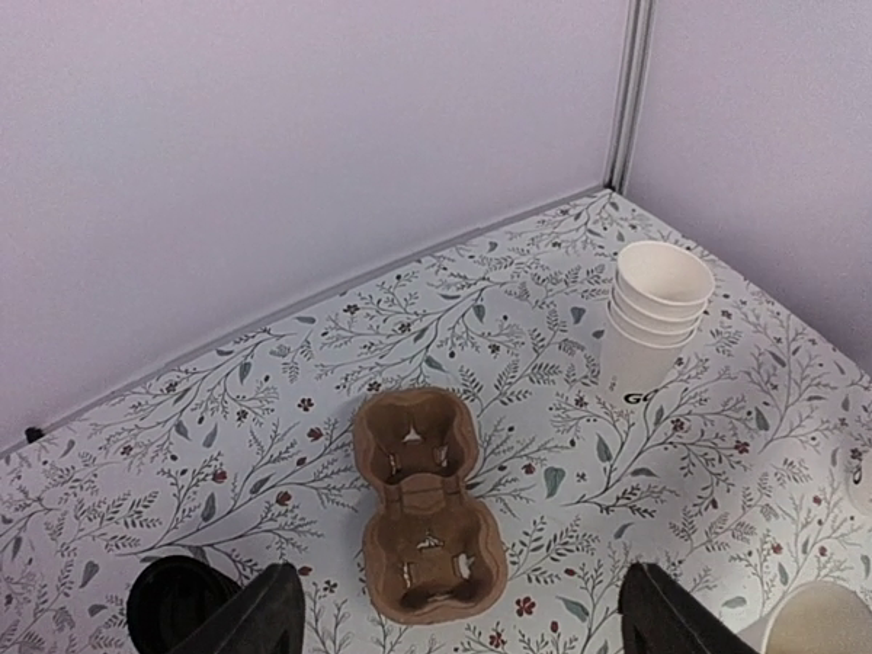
How much do the fingers need to go left or right to get in line with the brown cardboard cup carrier? Roughly is fine. Reply in plain English.
Answer:
Taken left-right from the claw, the brown cardboard cup carrier is located 26 mm to the left.
Project the fingertip-to-brown cardboard cup carrier vector onto the approach axis: how long is it? Roughly is fine. Reply in plain English.
Answer:
Moving straight along its axis, the tool tip reaches the level of the brown cardboard cup carrier after 218 mm.
